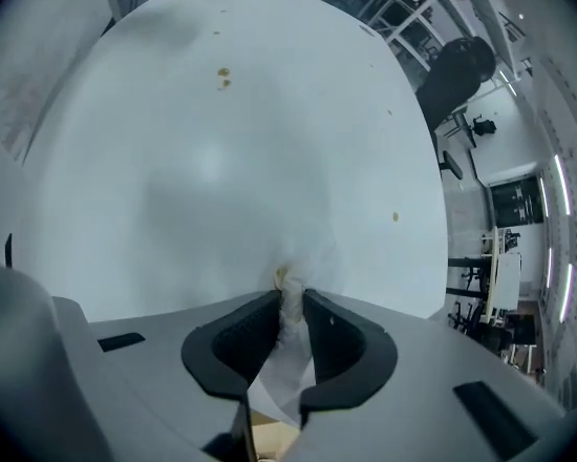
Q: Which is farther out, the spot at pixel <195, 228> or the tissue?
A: The tissue is deeper.
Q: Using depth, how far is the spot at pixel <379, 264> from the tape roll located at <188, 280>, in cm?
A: This image doesn't seem to have a tape roll in it.
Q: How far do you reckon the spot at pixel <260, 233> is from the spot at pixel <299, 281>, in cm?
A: About 5.1 centimeters apart.
